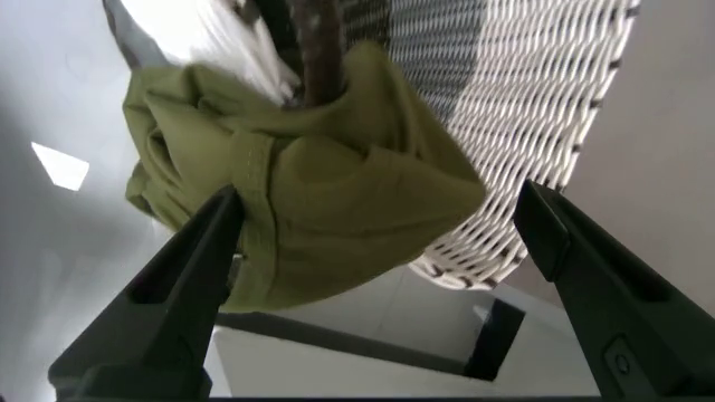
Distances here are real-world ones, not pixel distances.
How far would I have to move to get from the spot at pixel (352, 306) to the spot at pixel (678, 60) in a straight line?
79.2 cm
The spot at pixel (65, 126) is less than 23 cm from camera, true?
no
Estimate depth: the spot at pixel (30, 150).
44.6 cm
